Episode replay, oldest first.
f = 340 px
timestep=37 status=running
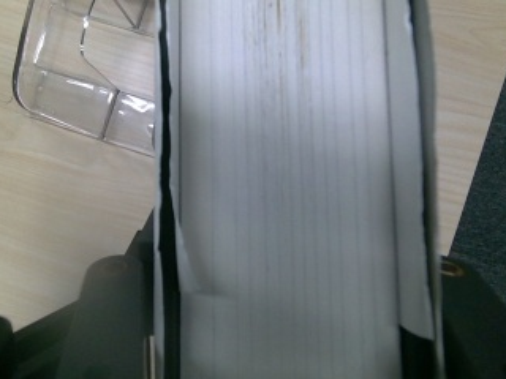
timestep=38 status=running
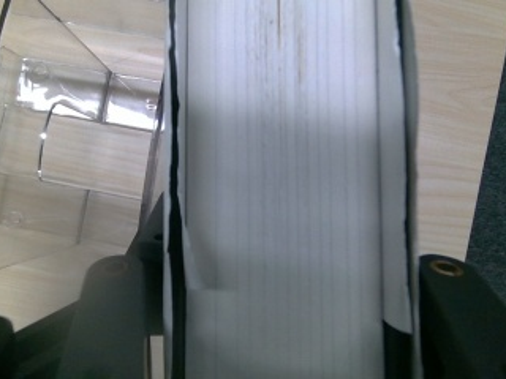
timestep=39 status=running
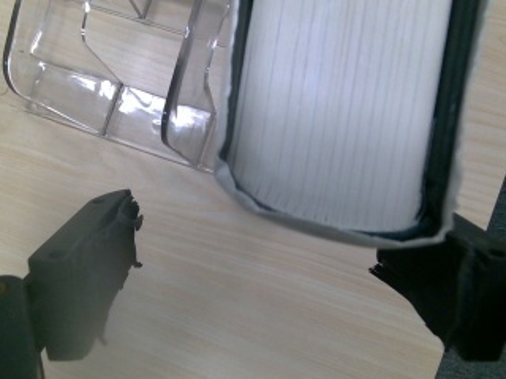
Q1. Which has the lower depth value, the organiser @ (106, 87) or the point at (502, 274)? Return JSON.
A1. {"estimate": "point at (502, 274)"}

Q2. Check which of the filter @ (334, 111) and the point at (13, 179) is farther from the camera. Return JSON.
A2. {"estimate": "point at (13, 179)"}

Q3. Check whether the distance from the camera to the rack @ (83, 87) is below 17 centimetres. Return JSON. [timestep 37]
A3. {"estimate": false}

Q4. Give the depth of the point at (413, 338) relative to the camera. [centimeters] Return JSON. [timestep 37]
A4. {"estimate_cm": 6.4}

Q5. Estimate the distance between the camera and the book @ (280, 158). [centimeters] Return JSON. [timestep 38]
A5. {"estimate_cm": 6.8}

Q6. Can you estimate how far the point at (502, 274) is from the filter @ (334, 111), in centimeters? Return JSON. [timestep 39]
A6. {"estimate_cm": 4.9}

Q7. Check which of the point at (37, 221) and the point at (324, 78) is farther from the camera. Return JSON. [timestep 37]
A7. {"estimate": "point at (37, 221)"}

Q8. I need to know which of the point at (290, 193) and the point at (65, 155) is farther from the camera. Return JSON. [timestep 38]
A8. {"estimate": "point at (65, 155)"}

